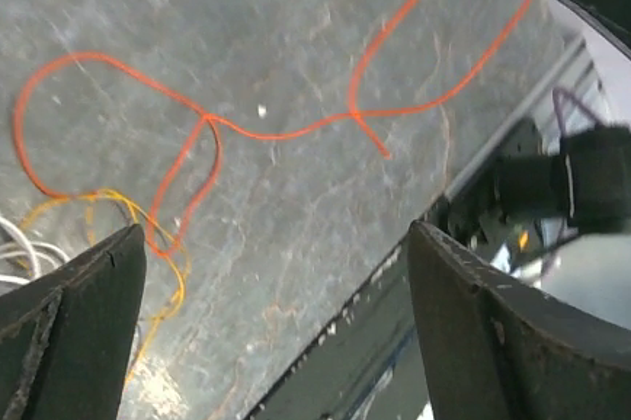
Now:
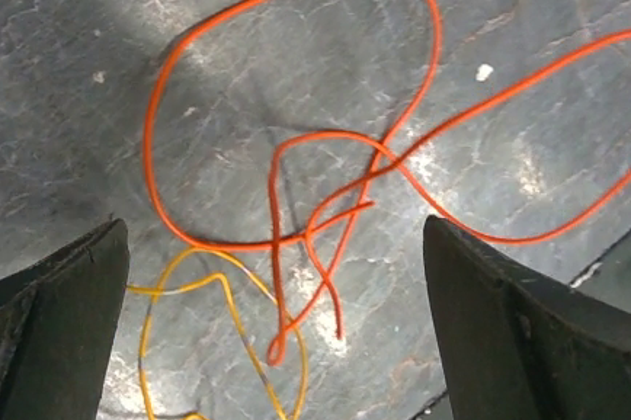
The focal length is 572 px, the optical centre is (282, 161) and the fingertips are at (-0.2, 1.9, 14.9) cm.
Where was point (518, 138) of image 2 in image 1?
[299, 152]
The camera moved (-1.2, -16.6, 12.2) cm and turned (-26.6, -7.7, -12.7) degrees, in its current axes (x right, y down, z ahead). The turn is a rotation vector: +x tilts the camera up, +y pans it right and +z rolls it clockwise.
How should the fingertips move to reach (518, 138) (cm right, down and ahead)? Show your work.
Same point in image 1: (299, 152)
Lens distortion: small
Corrected for the turn = (299, 152) rotated by (26.6, 7.7, 12.7) degrees = (419, -123)
Shift in y = -123 - 138 = -261 px
Pixels from centre = -123 - 161 = -284 px
Depth = (focal length · move down - pixels from centre · move ahead) / shift = (572 · (-16.6) - (-284) · 12.2) / (-261) = (-9495.2 - (-3464.8)) / (-261) = -6030.4 / (-261) = 23.1 cm
Right of the camera = (x - centre x) · depth / focal length = (518 - 282) · 23.1 / 572 = 9.5 cm
Down from the camera = (y - centre y) · depth / focal length = (138 - 161) · 23.1 / 572 = -0.9 cm
From the fingertips = (right, down, depth) - fingertips = (9.5, -0.9, 23.1) - (-0.2, 1.9, 14.9) = (9.7, -2.8, 8.2) cm
Between the fingers? no
